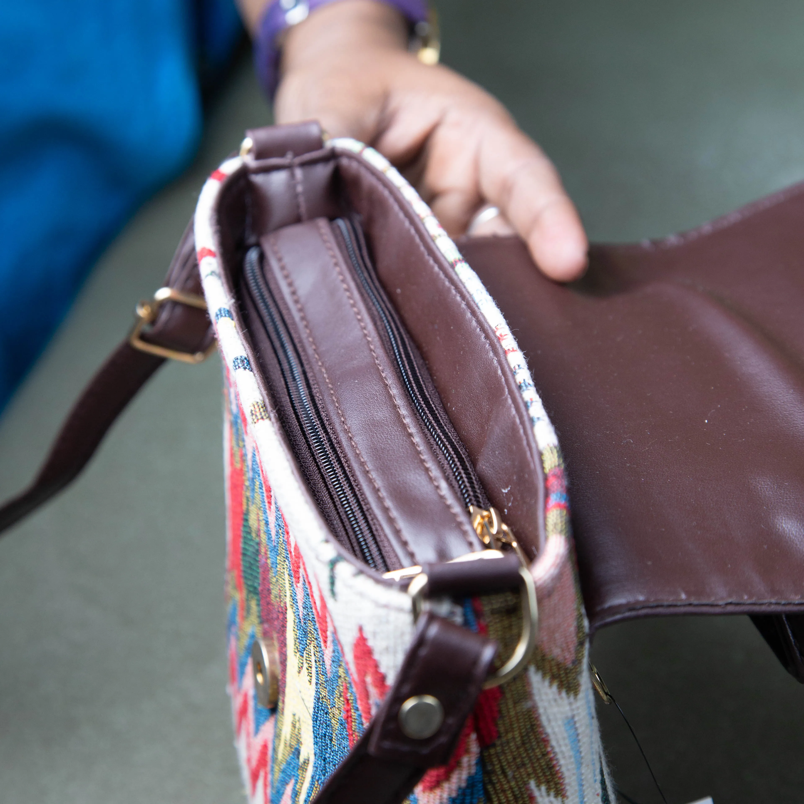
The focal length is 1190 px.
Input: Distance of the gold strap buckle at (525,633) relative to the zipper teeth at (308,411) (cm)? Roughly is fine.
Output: Looks like 10 cm.
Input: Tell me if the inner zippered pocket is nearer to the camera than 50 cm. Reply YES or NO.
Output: YES
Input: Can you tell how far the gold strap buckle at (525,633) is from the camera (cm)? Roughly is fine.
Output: 26 cm or so.
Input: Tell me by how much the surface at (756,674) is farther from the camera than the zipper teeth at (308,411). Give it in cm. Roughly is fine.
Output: by 7 cm
